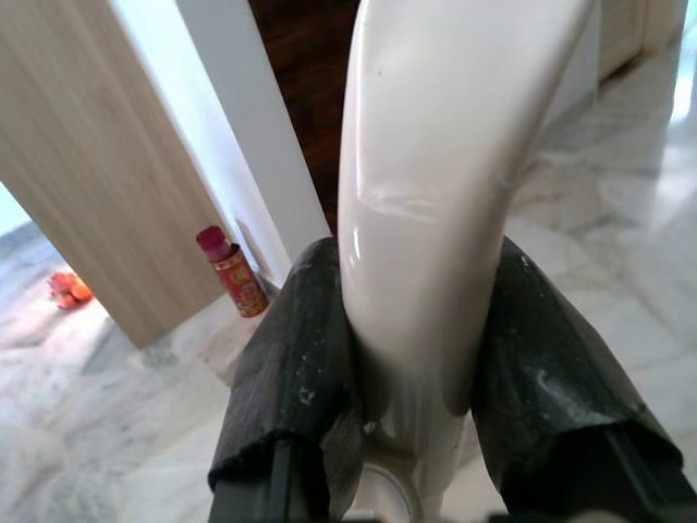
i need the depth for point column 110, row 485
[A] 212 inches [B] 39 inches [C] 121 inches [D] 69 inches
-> [B] 39 inches
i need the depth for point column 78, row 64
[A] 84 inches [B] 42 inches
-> [B] 42 inches
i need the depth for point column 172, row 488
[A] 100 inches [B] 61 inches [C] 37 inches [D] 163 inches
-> [C] 37 inches
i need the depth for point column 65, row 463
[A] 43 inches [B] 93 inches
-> [A] 43 inches
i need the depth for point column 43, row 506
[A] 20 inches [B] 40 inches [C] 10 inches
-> [B] 40 inches
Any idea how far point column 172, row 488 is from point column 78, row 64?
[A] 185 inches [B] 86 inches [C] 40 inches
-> [C] 40 inches
